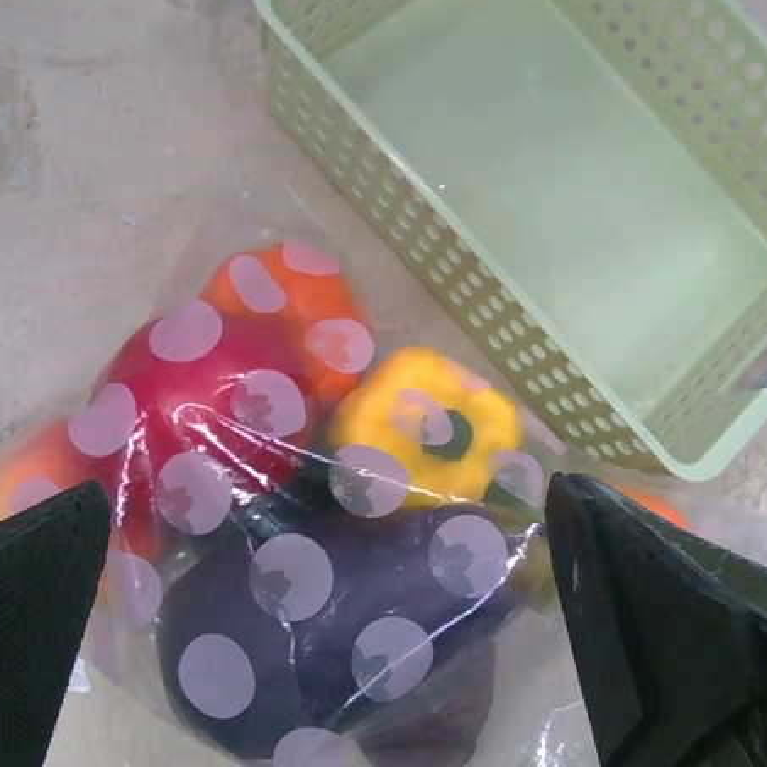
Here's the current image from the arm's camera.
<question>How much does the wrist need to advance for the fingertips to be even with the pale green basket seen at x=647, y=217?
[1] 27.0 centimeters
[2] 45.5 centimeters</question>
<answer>1</answer>
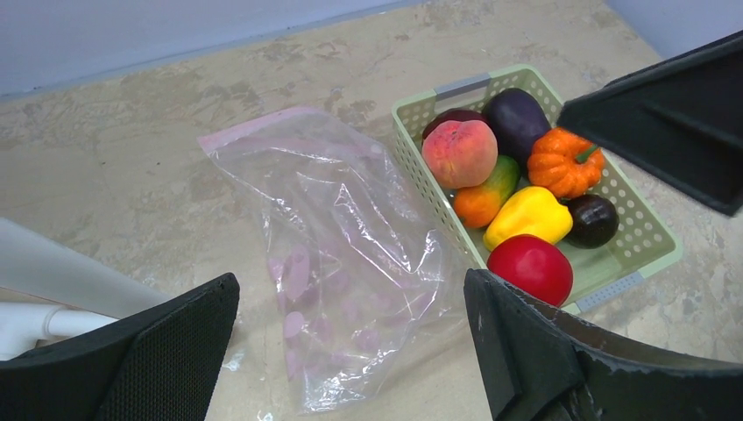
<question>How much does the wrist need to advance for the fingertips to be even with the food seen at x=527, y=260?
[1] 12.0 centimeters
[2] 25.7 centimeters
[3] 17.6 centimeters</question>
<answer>1</answer>
